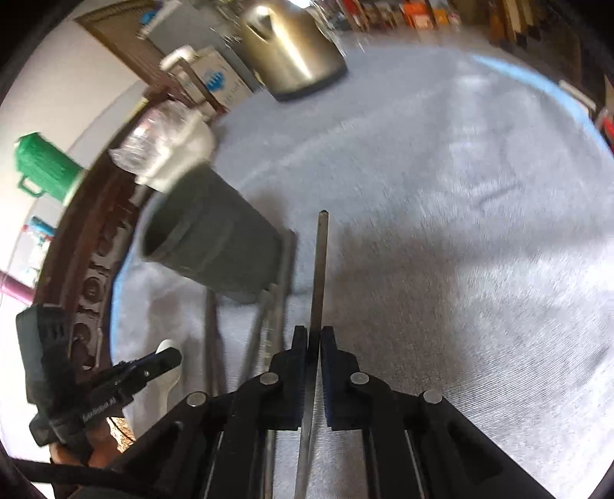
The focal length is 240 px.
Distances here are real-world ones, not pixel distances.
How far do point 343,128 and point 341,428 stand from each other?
0.280m

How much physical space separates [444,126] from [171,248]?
0.254m

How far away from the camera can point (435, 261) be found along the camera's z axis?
14.0 cm

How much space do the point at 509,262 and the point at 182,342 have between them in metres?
0.297

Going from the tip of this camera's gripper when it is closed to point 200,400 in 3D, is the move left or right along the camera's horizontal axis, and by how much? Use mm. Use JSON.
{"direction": "left", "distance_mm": 38}

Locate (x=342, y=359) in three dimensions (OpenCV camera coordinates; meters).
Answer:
(0.013, 0.037, 0.092)

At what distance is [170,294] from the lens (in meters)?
0.260

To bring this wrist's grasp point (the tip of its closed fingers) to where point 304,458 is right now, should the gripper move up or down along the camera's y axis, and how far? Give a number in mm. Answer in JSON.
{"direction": "down", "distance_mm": 90}

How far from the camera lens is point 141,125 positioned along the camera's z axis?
0.258 metres

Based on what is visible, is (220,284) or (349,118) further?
(349,118)

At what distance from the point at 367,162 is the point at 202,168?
145 mm

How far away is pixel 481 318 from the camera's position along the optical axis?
4.46 inches

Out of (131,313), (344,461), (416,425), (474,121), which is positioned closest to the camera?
(416,425)

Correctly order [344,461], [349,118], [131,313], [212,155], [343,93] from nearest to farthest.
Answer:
[344,461] → [349,118] → [343,93] → [131,313] → [212,155]

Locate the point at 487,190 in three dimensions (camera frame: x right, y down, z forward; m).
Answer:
(0.137, -0.062, 0.136)

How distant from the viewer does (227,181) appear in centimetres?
30.2

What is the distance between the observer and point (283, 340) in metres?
0.167

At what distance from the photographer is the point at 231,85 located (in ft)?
5.140

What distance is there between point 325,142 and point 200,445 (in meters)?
0.277

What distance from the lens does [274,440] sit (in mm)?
139

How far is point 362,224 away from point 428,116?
0.511ft

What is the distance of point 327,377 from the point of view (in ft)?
0.277

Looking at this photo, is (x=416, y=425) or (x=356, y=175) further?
(x=356, y=175)

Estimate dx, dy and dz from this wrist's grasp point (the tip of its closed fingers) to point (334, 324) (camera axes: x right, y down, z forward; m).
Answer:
(0.015, 0.000, 0.027)

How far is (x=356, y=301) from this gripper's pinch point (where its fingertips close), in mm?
43

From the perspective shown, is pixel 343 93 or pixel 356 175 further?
pixel 343 93

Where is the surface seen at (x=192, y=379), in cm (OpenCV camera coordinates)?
(-11.6, 10.7, 19.3)
